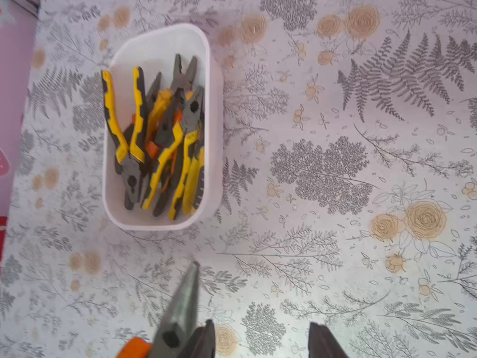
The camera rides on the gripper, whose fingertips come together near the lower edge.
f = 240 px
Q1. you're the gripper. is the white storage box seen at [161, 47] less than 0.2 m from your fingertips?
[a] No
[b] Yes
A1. a

